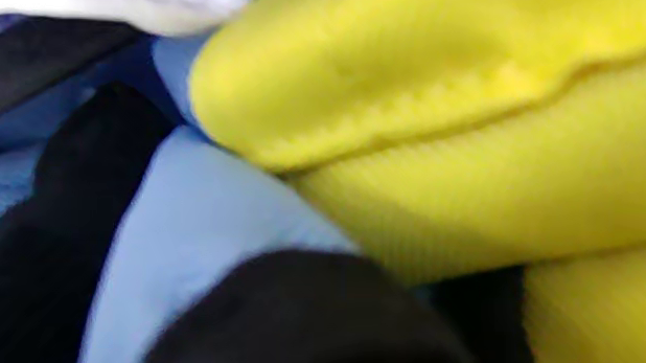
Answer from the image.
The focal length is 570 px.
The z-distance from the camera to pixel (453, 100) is 72mm.
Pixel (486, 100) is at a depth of 70mm.
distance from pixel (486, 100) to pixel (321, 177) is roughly 25mm
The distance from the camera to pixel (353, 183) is 78mm.
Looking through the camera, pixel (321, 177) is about 81mm away.
